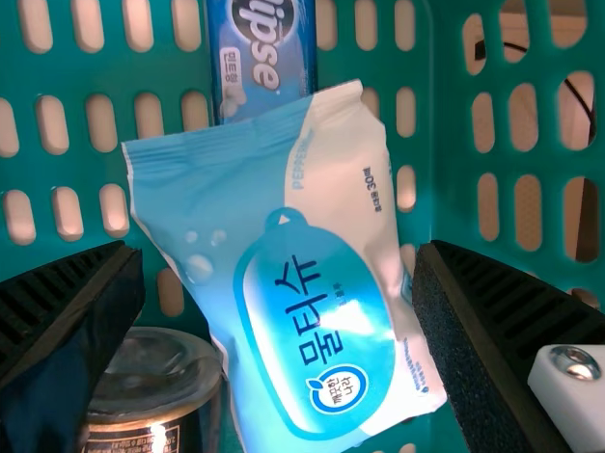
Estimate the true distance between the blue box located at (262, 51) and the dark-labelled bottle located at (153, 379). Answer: 12 cm
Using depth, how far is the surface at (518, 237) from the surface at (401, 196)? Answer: 5 cm
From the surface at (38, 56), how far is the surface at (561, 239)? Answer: 19 cm
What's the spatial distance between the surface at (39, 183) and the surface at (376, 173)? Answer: 13 cm
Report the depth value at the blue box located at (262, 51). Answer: 13 cm
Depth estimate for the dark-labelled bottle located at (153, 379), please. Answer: 12 cm
